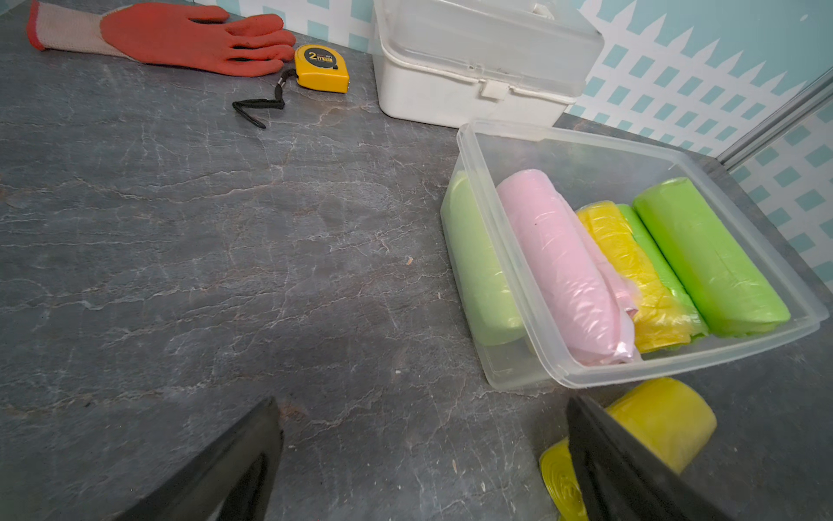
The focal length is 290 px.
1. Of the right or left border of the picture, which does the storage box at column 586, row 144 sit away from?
left
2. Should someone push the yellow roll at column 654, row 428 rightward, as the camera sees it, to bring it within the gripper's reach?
no
